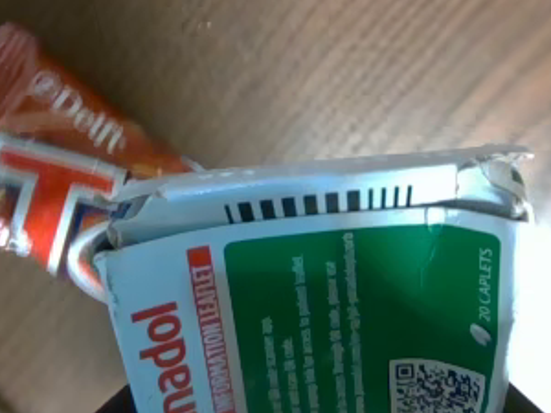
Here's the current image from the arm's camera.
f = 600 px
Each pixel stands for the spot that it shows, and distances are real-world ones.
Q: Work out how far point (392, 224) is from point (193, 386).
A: Approx. 30 mm
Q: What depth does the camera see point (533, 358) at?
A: Approx. 211 mm
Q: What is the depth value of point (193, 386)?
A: Approx. 72 mm
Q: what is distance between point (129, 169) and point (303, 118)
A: Approx. 54 mm
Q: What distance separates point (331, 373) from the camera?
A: Approx. 73 mm
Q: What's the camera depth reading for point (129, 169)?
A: Approx. 150 mm
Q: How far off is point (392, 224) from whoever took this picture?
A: Approx. 66 mm
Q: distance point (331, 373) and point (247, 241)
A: Approx. 20 mm
